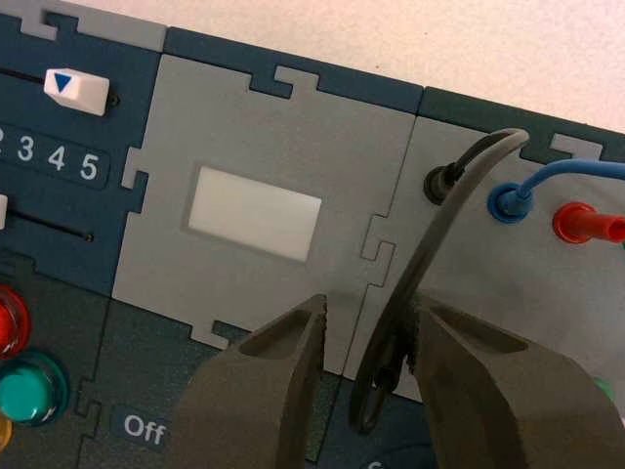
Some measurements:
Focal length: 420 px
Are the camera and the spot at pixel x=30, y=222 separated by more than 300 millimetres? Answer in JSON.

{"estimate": false}

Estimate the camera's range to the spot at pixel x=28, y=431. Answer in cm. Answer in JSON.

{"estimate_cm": 18.2}

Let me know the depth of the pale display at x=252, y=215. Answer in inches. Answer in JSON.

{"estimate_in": 6.1}

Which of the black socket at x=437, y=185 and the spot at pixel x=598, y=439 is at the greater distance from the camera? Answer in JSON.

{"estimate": "black socket at x=437, y=185"}

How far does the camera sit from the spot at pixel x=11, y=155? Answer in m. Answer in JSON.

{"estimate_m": 0.174}

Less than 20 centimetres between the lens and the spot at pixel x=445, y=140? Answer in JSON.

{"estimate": true}

